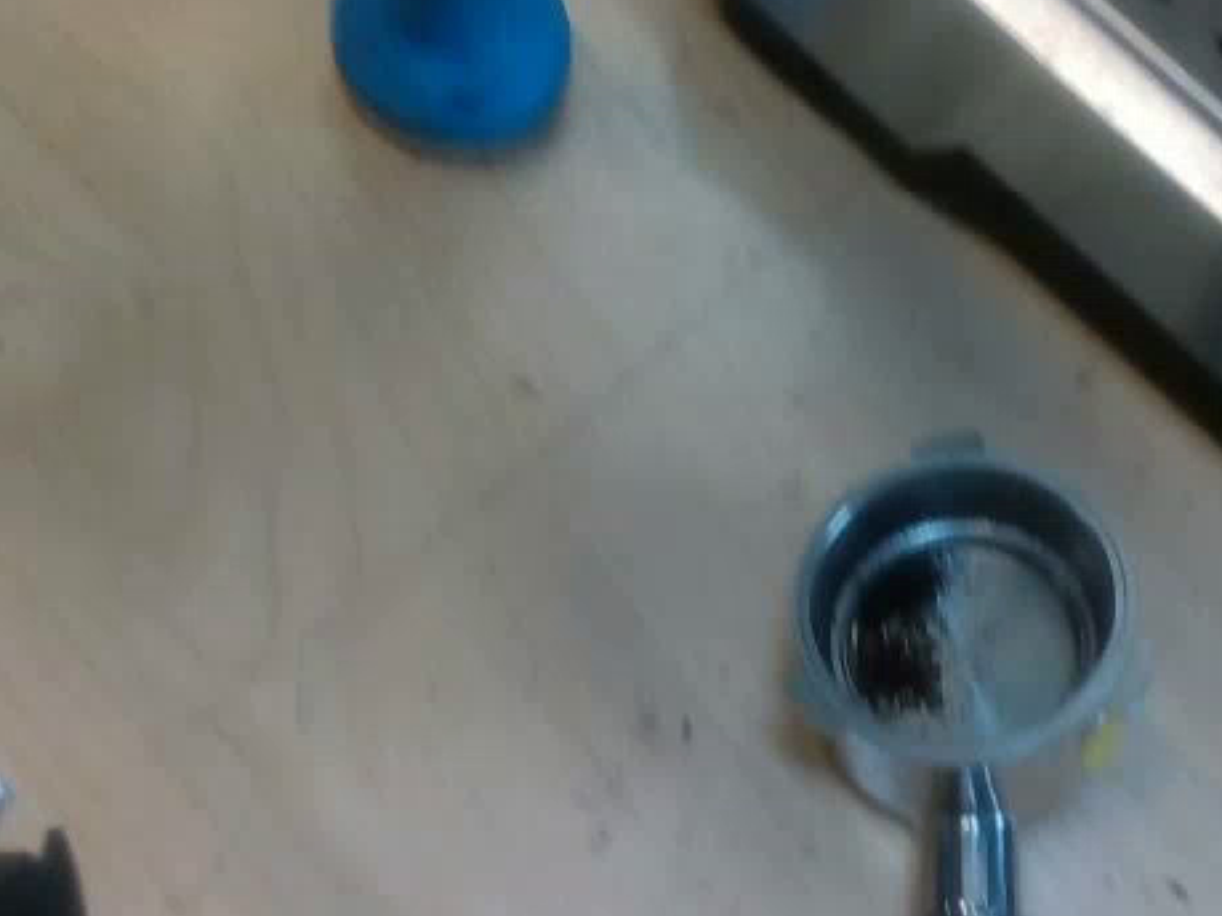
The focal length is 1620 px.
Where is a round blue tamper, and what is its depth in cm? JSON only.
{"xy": [451, 51], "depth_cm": 33.3}
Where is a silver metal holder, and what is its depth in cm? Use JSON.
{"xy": [1098, 597], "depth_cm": 30.2}
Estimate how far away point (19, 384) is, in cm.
31.9
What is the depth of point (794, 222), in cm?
35.7
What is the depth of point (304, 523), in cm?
31.5
